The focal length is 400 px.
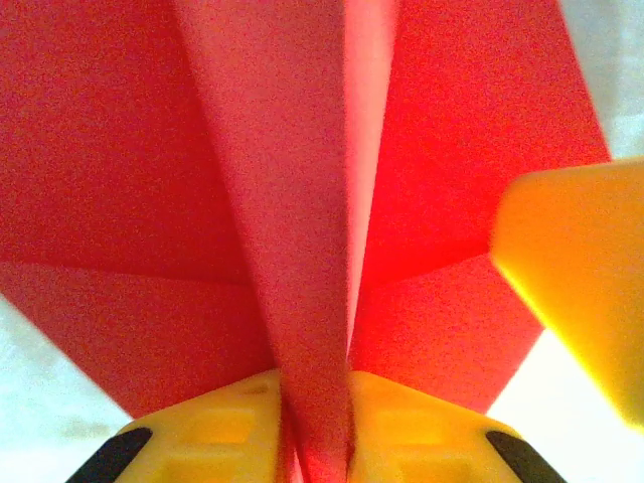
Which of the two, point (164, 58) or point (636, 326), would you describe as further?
point (164, 58)

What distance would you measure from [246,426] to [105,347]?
41mm

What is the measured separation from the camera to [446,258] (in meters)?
0.092

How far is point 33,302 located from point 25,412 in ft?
0.085

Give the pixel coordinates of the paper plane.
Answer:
[292,201]

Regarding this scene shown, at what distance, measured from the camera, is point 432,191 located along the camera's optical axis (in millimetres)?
89

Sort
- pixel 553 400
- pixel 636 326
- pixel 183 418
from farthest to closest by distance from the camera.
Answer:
pixel 553 400 → pixel 183 418 → pixel 636 326

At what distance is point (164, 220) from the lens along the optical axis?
0.084 m

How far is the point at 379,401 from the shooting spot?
0.241ft

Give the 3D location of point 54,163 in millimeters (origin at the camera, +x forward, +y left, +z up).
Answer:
(80, 53, 17)

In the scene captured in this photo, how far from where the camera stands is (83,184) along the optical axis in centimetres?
8.2

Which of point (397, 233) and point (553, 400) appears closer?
point (397, 233)

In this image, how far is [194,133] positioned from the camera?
0.081m

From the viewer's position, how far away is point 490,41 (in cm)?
8.5

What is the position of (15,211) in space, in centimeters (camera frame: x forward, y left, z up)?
(8.0, 6.1, 0.7)

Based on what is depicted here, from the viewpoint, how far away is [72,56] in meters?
0.077

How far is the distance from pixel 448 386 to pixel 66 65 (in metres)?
0.109
